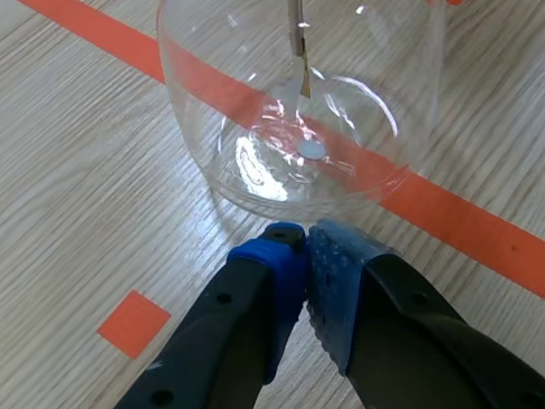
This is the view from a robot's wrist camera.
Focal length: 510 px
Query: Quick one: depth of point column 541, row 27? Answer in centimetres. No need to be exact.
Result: 23 centimetres
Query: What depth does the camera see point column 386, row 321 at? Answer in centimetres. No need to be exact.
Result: 9 centimetres
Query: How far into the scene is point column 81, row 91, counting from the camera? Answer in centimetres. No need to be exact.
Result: 25 centimetres
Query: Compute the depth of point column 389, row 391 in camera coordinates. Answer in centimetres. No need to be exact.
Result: 9 centimetres
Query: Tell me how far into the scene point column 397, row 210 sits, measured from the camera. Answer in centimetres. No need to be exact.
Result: 19 centimetres
